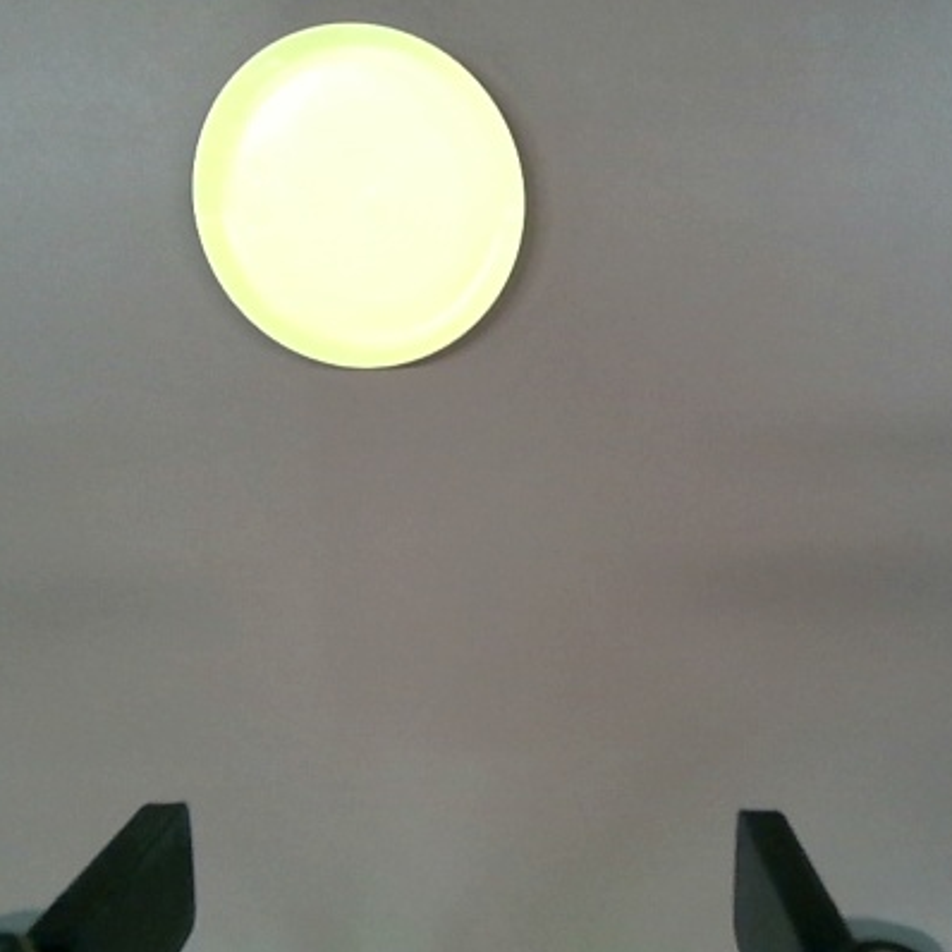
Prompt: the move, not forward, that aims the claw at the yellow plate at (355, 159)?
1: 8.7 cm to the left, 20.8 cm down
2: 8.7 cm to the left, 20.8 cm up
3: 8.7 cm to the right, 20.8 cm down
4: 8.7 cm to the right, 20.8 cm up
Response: 2: 8.7 cm to the left, 20.8 cm up

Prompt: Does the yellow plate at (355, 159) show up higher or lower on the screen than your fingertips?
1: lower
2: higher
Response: 2: higher

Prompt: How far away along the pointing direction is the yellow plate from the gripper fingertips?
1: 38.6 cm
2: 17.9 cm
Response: 1: 38.6 cm

